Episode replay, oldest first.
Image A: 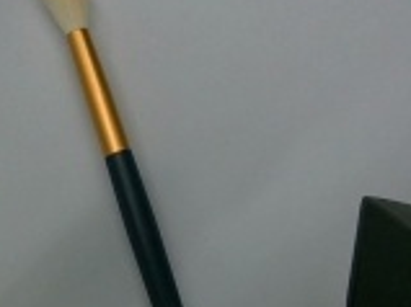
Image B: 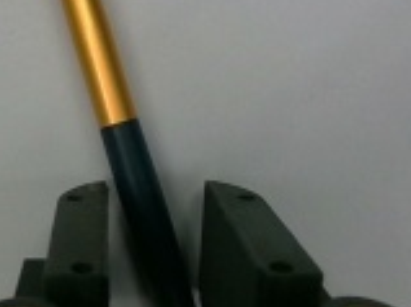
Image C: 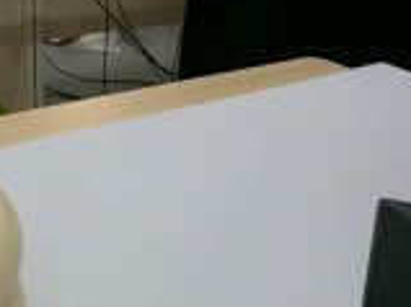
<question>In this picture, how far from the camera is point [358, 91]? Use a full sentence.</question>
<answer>The camera is separated from point [358, 91] by 65.0 cm.</answer>
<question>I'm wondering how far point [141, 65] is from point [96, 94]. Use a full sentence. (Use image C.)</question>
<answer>Point [96, 94] and point [141, 65] are 22.1 cm apart.</answer>
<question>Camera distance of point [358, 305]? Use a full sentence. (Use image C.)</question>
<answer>Point [358, 305] is at a depth of 33.2 cm.</answer>
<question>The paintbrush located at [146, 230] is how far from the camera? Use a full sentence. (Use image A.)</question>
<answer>The paintbrush located at [146, 230] lies at roughly 15.1 cm from the camera.</answer>
